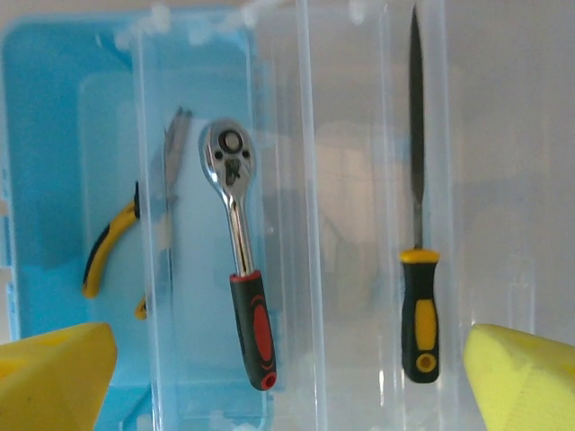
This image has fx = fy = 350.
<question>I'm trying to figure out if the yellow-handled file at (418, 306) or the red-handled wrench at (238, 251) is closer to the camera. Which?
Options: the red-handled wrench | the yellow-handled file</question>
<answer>the yellow-handled file</answer>
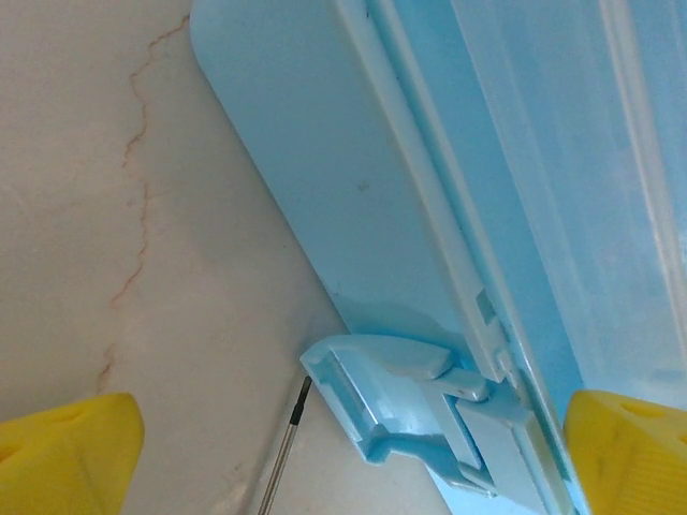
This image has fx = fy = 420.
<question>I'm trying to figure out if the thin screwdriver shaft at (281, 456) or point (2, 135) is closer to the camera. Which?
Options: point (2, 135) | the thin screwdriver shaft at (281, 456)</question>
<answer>point (2, 135)</answer>
